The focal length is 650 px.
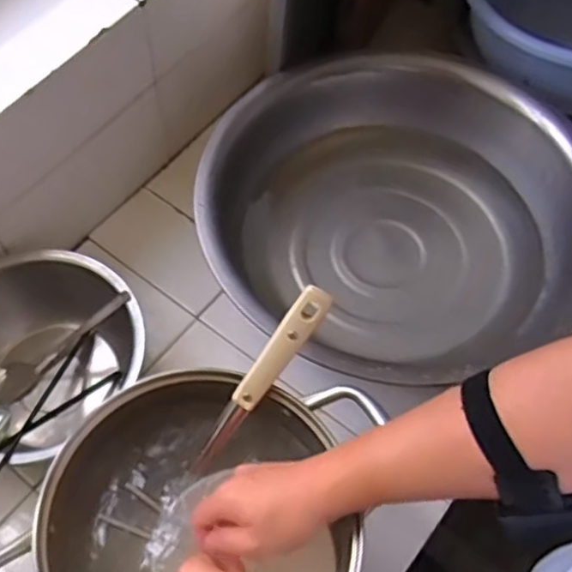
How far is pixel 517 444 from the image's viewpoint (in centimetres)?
40.5

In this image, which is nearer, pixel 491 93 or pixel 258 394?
pixel 258 394

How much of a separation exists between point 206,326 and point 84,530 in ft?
0.84

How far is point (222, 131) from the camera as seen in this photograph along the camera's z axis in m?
0.71

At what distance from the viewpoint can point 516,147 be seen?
0.77 meters

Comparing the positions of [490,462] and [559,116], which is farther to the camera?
[559,116]

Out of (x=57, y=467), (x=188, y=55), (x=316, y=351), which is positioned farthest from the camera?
(x=188, y=55)

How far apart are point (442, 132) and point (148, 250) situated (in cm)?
38.0

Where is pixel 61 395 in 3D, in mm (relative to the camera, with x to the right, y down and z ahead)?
(-247, 121, 693)

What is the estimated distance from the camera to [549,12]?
91.1 centimetres

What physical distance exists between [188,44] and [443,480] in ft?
1.95

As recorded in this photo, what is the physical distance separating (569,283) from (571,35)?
1.479 feet

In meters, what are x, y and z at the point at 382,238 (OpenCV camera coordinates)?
(0.109, -0.053, 0.768)

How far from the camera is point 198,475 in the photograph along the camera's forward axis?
0.57 metres

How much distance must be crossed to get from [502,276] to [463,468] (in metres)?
0.36

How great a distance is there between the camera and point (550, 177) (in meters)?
0.73

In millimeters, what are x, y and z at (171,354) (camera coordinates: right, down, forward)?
(-130, 78, 727)

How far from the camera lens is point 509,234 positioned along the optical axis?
2.485ft

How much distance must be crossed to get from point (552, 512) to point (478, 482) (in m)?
0.06

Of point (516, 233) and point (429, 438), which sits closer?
point (429, 438)

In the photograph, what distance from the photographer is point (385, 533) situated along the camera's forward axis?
619 mm

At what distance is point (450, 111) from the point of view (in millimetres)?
795

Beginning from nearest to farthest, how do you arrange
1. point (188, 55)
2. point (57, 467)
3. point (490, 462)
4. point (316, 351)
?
point (490, 462), point (57, 467), point (316, 351), point (188, 55)
